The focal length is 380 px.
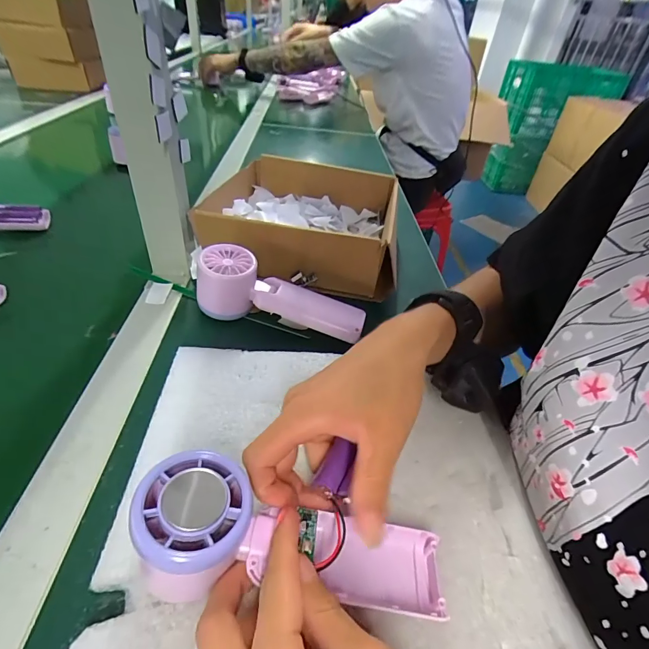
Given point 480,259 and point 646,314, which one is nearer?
point 646,314

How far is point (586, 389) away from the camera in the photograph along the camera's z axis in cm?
20.5

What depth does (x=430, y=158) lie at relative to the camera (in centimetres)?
125.3

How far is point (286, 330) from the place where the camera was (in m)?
0.375

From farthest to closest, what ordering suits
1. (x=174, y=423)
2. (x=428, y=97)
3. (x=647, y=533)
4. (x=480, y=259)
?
(x=480, y=259), (x=428, y=97), (x=174, y=423), (x=647, y=533)

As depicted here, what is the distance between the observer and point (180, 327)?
36.7 cm

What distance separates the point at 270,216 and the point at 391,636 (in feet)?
1.477

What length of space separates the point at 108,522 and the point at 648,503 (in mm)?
289

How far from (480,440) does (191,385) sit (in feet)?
0.751

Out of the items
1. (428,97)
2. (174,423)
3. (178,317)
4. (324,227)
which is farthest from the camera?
(428,97)

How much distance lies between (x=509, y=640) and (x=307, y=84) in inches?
55.80

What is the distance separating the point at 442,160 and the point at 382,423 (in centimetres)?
126.4

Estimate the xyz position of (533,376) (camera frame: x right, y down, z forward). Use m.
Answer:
(0.129, 0.032, 0.236)

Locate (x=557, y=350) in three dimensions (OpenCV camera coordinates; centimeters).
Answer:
(13.3, 1.5, 21.8)

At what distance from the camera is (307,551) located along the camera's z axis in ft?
0.661

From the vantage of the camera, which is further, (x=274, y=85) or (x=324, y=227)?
(x=274, y=85)

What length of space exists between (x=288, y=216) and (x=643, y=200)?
1.301 feet

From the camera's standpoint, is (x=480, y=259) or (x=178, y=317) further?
(x=480, y=259)

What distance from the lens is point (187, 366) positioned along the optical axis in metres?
0.316

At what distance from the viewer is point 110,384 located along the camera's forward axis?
301 mm

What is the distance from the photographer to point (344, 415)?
210 mm

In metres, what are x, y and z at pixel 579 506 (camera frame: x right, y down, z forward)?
(0.133, 0.095, 0.199)

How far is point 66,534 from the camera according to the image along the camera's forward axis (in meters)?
0.224
